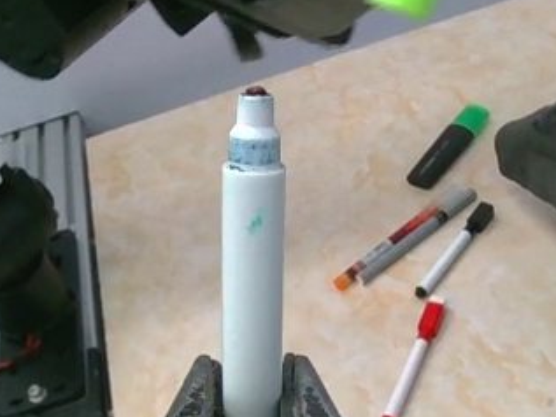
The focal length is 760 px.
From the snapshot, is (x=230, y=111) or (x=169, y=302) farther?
(x=230, y=111)

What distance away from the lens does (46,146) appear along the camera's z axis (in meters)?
0.843

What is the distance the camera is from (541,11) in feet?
2.733

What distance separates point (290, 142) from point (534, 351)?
0.332 m

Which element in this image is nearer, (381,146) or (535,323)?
(535,323)

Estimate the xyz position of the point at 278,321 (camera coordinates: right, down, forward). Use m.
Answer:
(0.000, 0.017, 0.113)

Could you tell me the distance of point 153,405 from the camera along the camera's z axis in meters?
0.556

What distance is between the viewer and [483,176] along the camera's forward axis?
66.1 cm

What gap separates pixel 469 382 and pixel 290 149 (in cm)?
31.7

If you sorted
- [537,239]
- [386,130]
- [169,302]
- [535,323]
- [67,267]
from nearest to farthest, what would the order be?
[535,323]
[537,239]
[169,302]
[67,267]
[386,130]

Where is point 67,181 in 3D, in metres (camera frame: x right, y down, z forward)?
(-0.216, -0.027, 0.786)

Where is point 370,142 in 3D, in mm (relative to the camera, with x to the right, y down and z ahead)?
(88, -62, 728)

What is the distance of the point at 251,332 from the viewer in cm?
11.2

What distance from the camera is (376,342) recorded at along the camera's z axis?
0.555 metres

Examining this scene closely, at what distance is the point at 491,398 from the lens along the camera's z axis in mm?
499

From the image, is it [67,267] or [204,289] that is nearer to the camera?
[204,289]

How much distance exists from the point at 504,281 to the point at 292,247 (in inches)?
7.00

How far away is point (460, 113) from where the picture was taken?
70.9cm

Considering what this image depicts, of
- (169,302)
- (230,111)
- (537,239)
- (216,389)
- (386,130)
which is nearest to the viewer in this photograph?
(216,389)

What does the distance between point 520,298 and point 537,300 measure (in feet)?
0.041

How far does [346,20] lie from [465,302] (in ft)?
1.359

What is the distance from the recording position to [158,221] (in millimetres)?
713

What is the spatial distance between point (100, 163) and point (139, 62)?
0.443 ft
